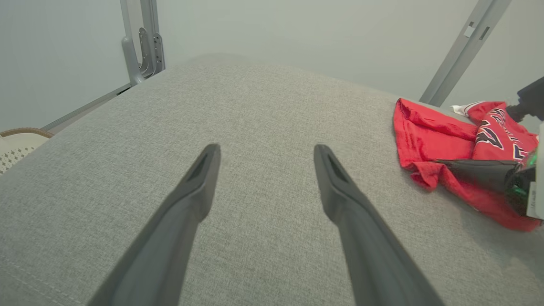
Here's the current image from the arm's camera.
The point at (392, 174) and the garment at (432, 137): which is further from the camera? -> The garment at (432, 137) is deeper.
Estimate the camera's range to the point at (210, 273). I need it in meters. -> Looks like 0.173 m.
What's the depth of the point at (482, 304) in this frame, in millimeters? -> I'd say 188 mm.
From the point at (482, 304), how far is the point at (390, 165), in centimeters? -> Approximately 14.4 cm.
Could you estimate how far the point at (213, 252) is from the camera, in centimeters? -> Around 18.2 cm.
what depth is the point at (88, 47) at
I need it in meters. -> Maybe 0.580 m.
